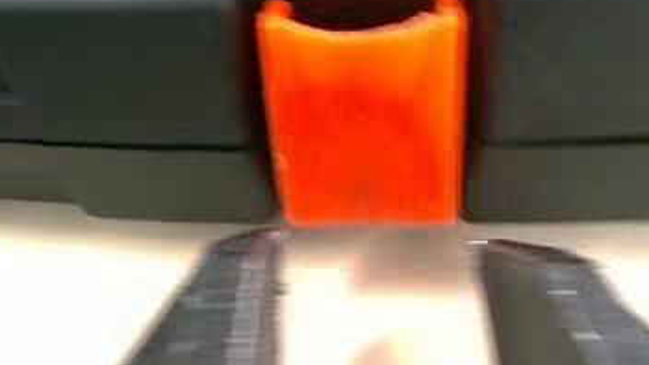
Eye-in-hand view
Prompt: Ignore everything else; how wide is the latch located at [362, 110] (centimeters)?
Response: 2.9

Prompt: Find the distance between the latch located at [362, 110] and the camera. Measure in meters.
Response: 0.103

